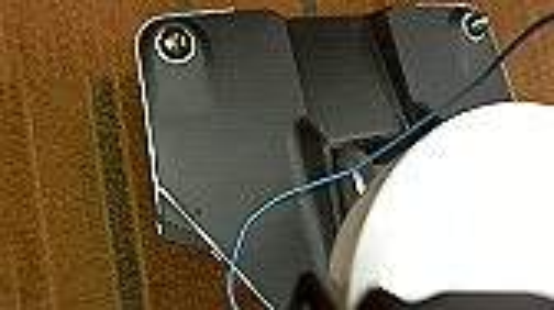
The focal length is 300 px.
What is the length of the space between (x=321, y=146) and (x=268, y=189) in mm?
101

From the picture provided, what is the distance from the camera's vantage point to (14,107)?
2.005 feet

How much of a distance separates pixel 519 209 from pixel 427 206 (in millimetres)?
45

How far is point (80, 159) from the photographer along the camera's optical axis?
63.5cm

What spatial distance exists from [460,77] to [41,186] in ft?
2.780

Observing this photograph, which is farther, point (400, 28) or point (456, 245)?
point (400, 28)

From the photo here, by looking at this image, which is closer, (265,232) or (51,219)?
(265,232)

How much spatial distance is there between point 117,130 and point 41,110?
0.150m

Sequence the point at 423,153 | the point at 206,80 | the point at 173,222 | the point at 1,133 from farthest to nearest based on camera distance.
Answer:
the point at 1,133 → the point at 206,80 → the point at 173,222 → the point at 423,153

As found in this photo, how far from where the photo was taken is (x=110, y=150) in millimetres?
649

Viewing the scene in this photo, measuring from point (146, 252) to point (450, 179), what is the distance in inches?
26.25

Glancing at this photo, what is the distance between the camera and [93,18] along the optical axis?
2.154 ft

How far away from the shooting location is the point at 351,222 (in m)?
0.143

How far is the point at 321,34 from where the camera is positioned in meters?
0.526

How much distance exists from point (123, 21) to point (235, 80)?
0.415 metres

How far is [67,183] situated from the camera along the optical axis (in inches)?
24.67

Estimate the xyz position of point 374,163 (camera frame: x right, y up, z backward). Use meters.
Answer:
(0.140, -0.012, -0.431)

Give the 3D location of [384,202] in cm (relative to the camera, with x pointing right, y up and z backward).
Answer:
(4.7, -2.1, -13.2)

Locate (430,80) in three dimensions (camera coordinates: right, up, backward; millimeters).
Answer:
(271, 132, -529)

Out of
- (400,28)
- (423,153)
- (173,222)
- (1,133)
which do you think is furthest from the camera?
(1,133)

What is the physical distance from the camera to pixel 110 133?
65.1 cm

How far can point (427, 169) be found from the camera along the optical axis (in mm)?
130

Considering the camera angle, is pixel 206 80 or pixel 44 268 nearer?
pixel 206 80
